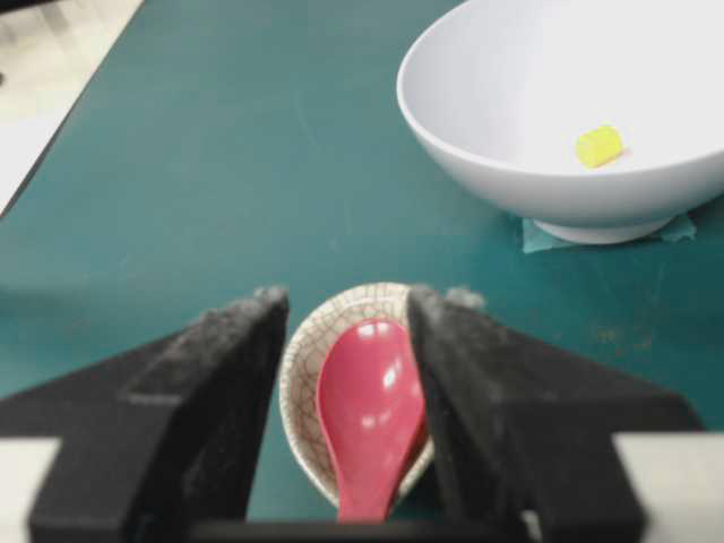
Is point <359, 360> further away from the camera than the teal table mat at pixel <226, 170>?
Answer: no
Estimate the distance that separates the teal table mat at pixel <226, 170> and point <508, 33>. Give it in inches.
Answer: 6.6 in
Of point <466, 172> and point <350, 250>, which one is farther from the camera?
Answer: point <350, 250>
